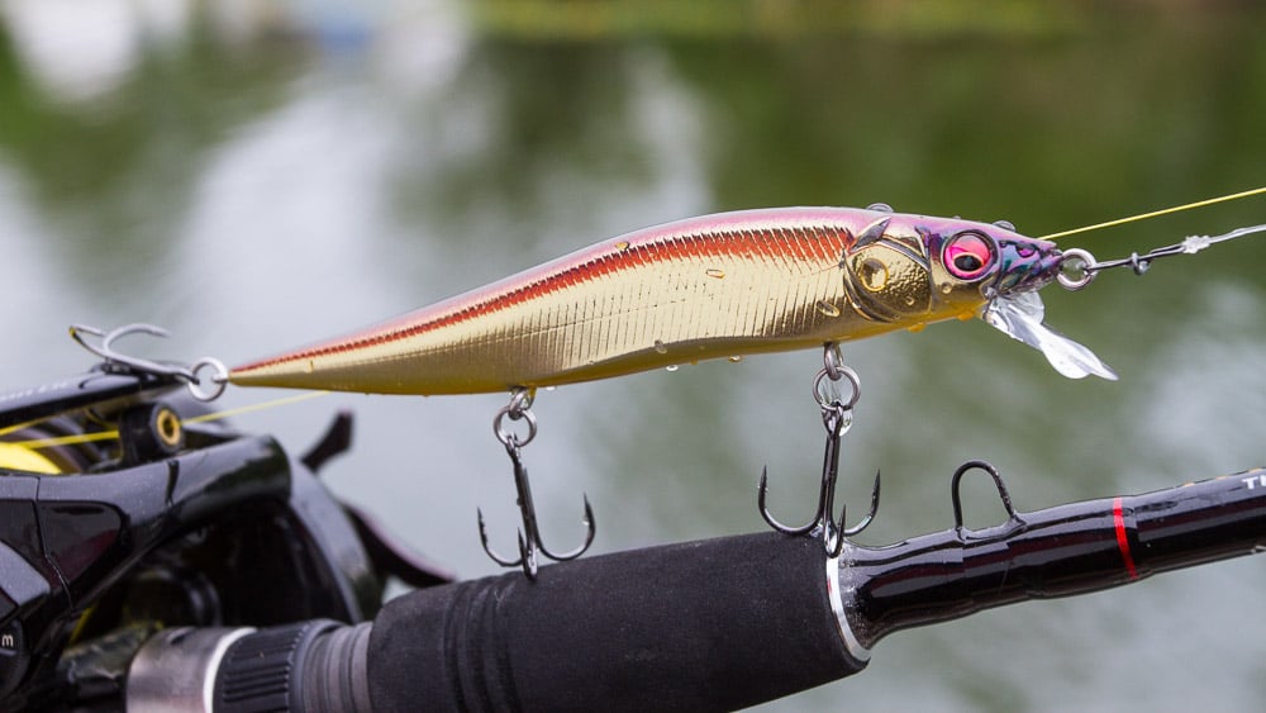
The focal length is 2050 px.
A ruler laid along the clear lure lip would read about 19mm.
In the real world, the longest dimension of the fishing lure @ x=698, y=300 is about 115mm.
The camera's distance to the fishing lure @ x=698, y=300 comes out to 282mm.
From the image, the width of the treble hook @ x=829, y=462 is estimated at 16mm.
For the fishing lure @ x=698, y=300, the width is 19mm.
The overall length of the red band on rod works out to 11mm.
